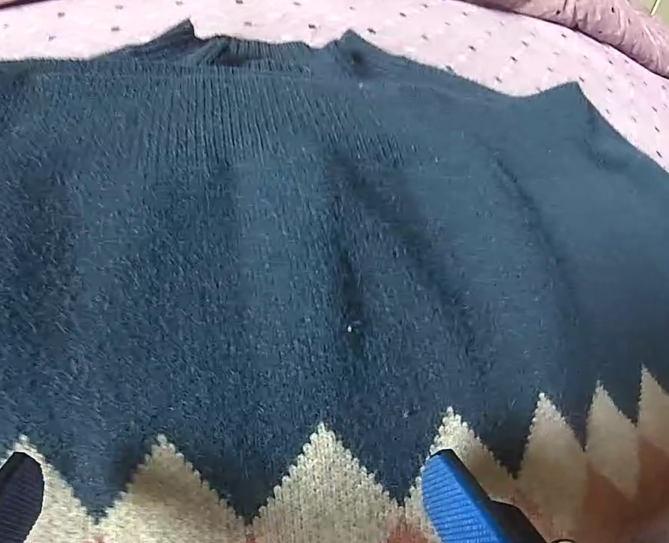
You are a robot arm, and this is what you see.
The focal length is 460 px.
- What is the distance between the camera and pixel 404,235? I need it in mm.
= 183
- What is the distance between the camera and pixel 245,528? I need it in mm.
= 126
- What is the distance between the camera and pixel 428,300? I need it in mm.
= 170
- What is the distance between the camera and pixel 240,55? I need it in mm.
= 276
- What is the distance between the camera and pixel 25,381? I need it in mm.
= 122
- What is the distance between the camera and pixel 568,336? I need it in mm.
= 187
